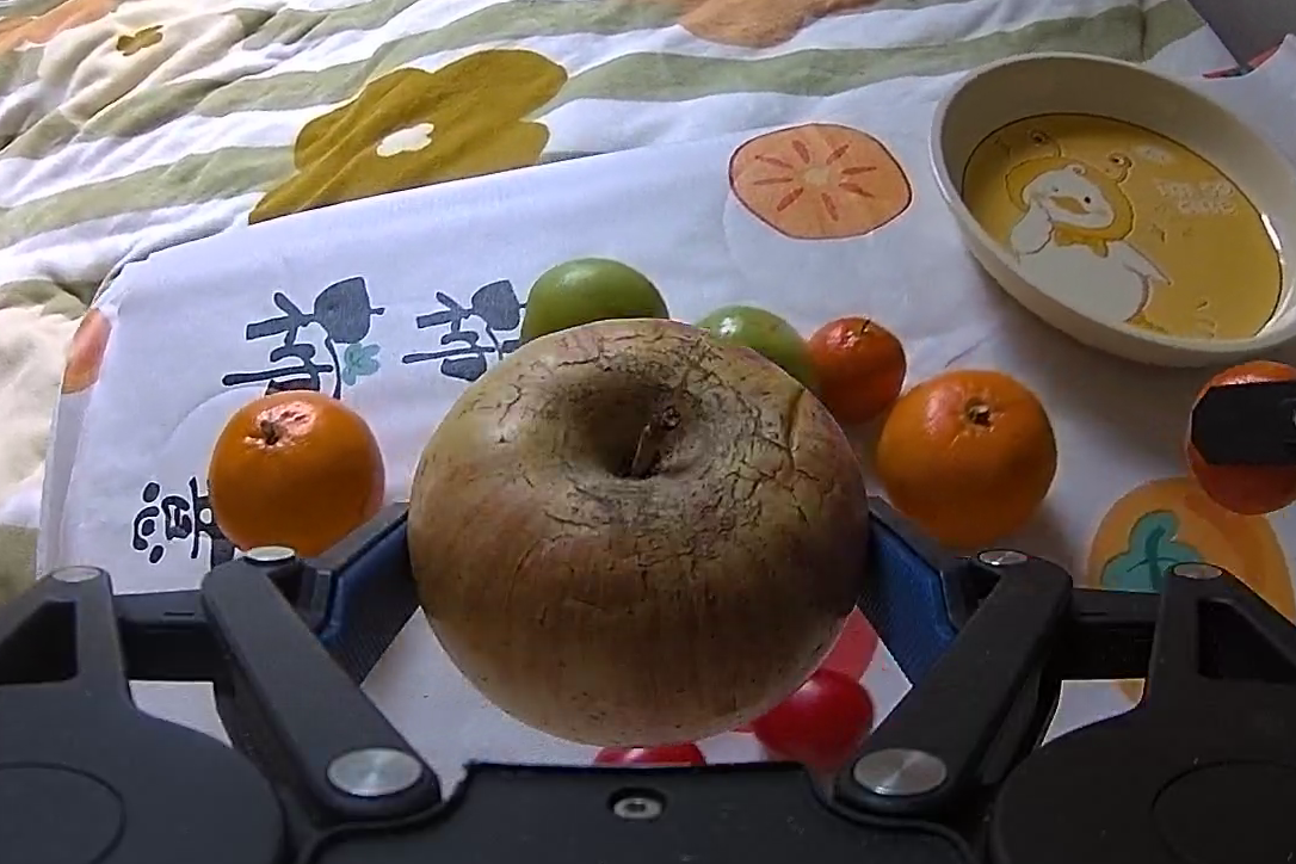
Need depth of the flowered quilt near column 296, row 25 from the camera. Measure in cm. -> 93.4 cm.
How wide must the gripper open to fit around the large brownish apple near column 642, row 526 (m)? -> 0.065 m.
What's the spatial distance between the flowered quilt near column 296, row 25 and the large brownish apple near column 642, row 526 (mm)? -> 980 mm.
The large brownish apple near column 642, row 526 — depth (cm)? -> 11.1 cm.
